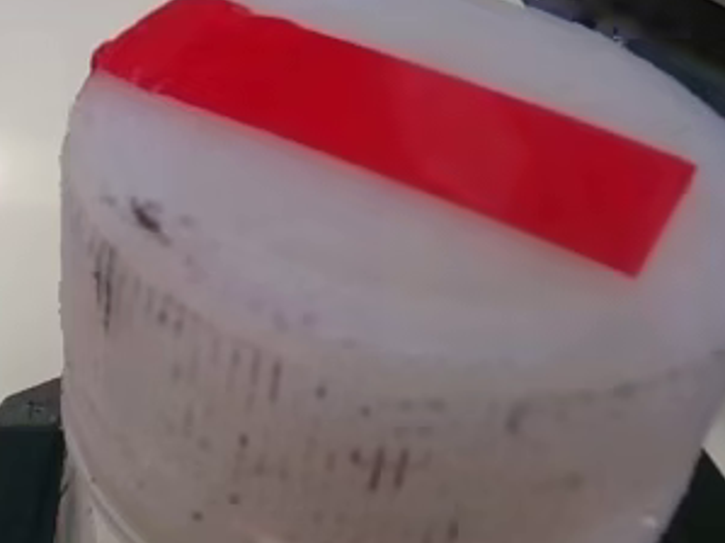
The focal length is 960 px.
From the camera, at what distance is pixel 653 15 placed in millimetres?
109

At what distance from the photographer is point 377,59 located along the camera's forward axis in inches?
2.55

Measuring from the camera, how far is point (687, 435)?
0.207 feet

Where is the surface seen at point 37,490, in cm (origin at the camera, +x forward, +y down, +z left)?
(6.6, 1.6, 2.3)

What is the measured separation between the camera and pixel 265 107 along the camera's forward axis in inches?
2.34

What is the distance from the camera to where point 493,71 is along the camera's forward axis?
0.069 meters

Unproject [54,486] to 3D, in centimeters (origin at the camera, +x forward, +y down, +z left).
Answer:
(6.6, 1.5, 2.2)

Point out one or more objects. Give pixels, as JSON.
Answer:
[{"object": "bottle", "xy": [394, 454]}]

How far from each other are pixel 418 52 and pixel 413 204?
0.014 meters

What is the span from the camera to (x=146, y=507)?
0.060 metres

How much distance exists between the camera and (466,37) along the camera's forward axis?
0.073 m

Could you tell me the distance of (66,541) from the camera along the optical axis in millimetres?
64
